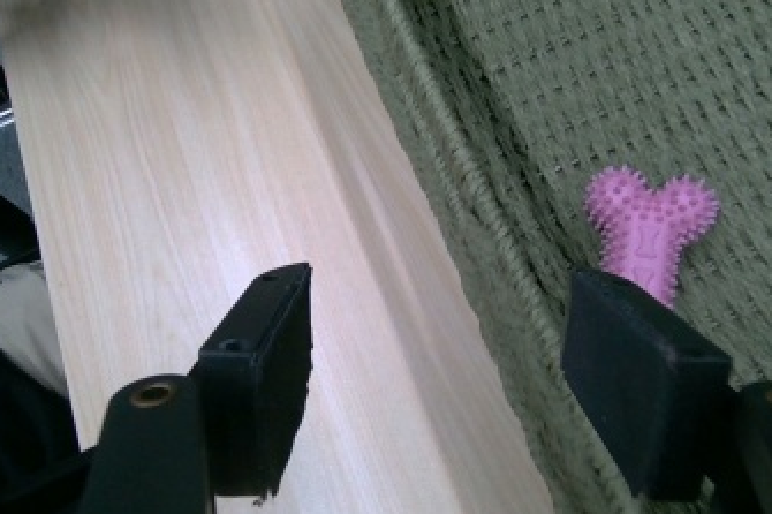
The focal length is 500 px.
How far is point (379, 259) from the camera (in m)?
0.278
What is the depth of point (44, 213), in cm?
32.2
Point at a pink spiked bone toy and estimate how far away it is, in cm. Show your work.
Location: (648, 222)
Endpoints: (589, 196), (686, 244)
Size in the image = sqrt((686 - 589)^2 + (244 - 196)^2) = 108 px
Actual size: about 4.8 cm
Depth = focal length * actual size / size in the image = 500 * 4.8 / 108 = 22.2 cm
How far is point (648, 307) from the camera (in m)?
0.082
